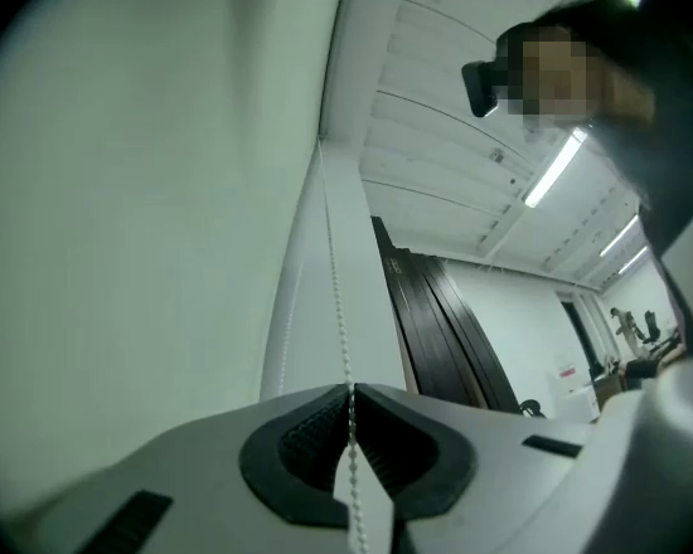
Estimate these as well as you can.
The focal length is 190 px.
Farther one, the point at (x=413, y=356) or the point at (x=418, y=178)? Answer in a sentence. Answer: I think the point at (x=418, y=178).
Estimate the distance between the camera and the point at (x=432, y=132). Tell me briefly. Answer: Close to 1.15 m.
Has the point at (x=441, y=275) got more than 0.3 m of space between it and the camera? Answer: yes
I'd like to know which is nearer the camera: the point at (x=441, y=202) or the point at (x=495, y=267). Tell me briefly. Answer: Should be the point at (x=441, y=202).
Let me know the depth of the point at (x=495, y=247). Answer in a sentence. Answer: I'd say 1.83 m.
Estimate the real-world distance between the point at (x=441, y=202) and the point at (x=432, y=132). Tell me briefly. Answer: Approximately 0.64 m.
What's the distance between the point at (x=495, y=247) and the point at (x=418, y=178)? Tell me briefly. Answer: Close to 1.25 m.
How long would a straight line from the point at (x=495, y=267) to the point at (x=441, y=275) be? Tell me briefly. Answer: Looks like 2.22 m.
